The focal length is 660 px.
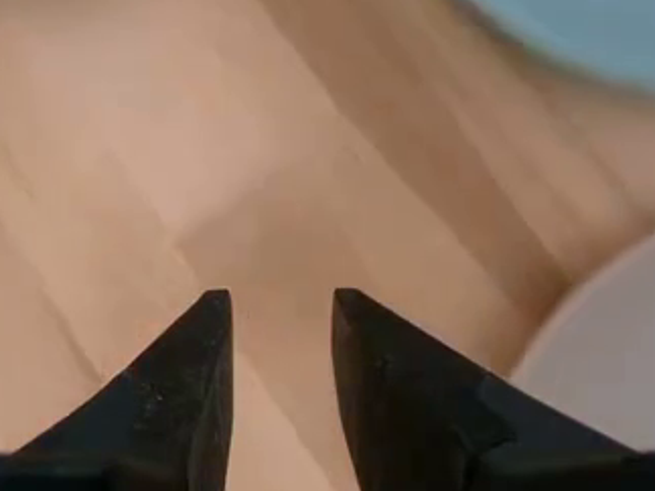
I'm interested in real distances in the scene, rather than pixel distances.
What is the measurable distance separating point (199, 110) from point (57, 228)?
6.4 cm

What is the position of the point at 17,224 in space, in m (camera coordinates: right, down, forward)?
(-0.108, -0.007, 0.216)

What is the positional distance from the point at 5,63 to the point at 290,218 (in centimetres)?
11.5

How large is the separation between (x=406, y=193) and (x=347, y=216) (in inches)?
0.78

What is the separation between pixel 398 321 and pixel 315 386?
0.125 metres

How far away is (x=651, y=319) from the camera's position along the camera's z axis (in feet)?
0.710

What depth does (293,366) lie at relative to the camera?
21.7 cm

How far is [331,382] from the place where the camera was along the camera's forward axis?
217 millimetres

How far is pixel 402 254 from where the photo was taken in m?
0.216

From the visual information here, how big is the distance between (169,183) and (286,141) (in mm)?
42

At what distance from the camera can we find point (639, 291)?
0.709 feet

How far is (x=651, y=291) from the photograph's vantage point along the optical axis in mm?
216

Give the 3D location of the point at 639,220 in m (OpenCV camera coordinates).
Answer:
(0.094, -0.008, 0.216)

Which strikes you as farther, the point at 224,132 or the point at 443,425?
the point at 224,132

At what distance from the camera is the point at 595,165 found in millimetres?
216

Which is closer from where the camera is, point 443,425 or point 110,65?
point 443,425

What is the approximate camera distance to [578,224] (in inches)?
8.51

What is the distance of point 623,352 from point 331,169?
10.4 centimetres

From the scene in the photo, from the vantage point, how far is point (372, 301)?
0.106 meters

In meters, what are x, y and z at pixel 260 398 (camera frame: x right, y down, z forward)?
(-0.023, 0.050, 0.217)
